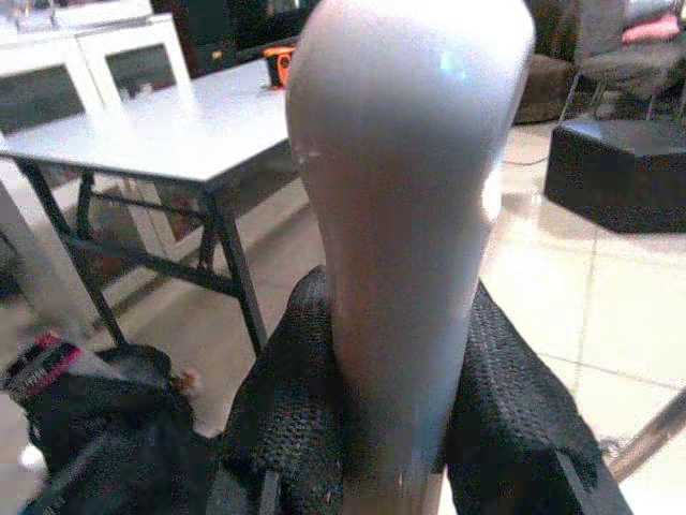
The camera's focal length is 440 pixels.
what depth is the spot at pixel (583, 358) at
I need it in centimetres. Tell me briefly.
Maybe 105.2 centimeters.
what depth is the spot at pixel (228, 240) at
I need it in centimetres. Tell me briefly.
Maybe 61.3 centimeters.
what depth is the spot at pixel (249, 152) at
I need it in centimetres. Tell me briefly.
Maybe 61.3 centimeters.
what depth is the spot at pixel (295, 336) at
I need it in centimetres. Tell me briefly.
Maybe 6.8 centimeters.
